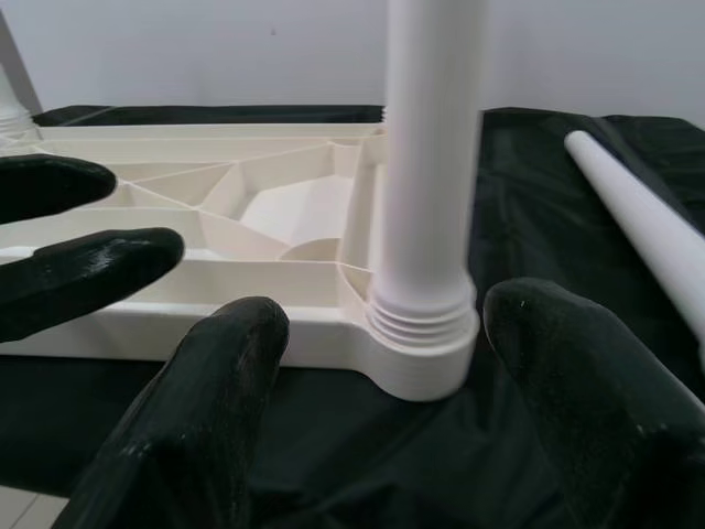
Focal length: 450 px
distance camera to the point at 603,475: 6 centimeters
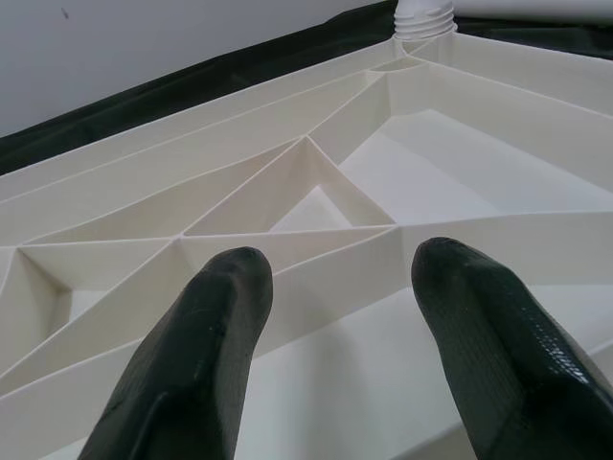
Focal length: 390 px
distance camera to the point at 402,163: 23 centimeters
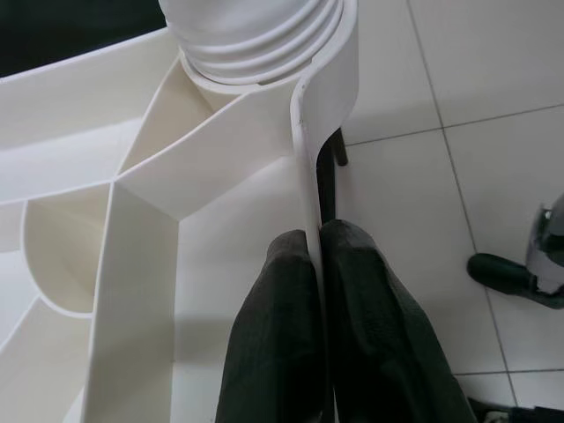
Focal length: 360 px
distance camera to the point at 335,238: 8 centimeters
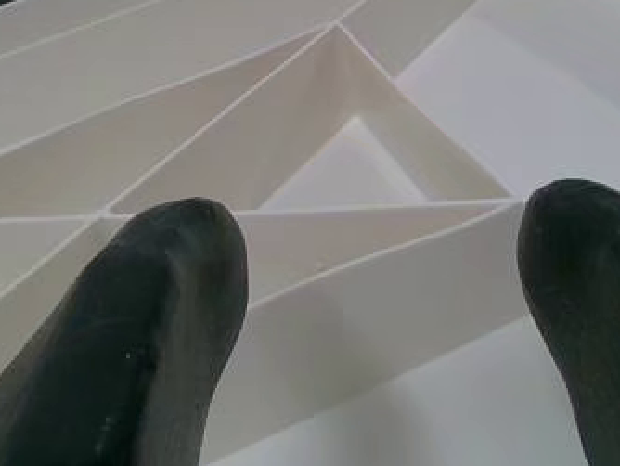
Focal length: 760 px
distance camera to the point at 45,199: 22 centimeters
